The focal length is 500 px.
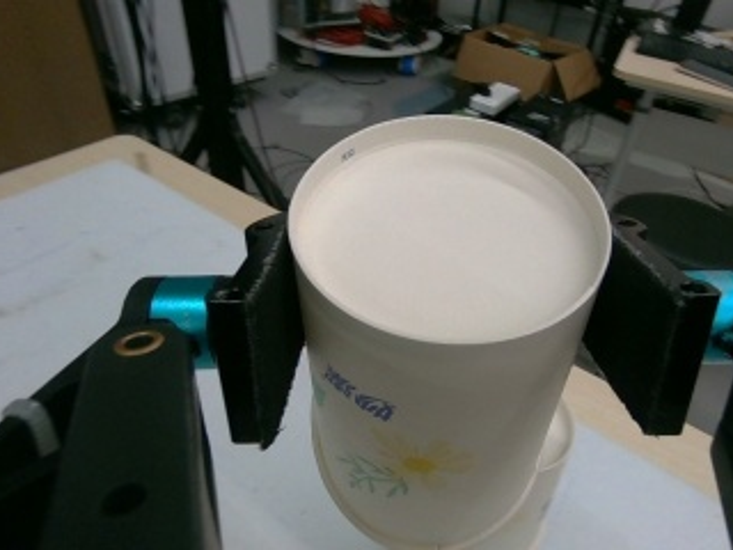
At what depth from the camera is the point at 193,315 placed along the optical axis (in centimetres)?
8.4

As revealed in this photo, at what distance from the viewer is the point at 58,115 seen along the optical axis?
70.98 inches

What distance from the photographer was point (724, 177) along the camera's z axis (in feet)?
6.989

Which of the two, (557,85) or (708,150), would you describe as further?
(557,85)

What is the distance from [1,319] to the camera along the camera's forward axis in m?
0.462

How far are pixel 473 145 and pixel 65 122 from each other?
2.093 metres

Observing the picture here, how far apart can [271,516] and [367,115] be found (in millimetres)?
2240

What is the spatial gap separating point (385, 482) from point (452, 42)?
131.80 inches

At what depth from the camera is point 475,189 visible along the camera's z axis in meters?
0.103

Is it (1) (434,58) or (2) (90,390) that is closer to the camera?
(2) (90,390)

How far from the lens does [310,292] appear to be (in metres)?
0.086

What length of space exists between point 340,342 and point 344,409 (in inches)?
0.74

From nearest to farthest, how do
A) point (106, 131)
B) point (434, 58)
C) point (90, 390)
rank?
point (90, 390)
point (106, 131)
point (434, 58)

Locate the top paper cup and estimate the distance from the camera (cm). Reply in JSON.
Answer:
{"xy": [445, 344], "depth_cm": 7.5}

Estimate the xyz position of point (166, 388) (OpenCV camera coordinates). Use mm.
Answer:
(-25, 14, 65)

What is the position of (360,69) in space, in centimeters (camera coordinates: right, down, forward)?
(-2.7, -117.1, 284.4)

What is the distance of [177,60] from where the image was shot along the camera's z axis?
199.1 cm

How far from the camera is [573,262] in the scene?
9.0 cm
